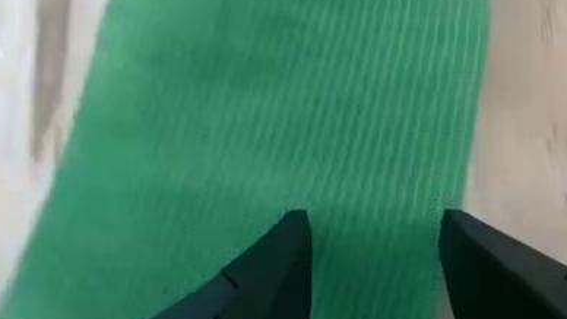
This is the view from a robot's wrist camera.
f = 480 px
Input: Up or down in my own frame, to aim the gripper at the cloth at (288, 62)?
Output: up
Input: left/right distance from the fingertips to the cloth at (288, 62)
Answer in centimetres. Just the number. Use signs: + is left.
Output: 2.3
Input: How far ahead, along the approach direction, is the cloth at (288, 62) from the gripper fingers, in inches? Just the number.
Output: 1.3
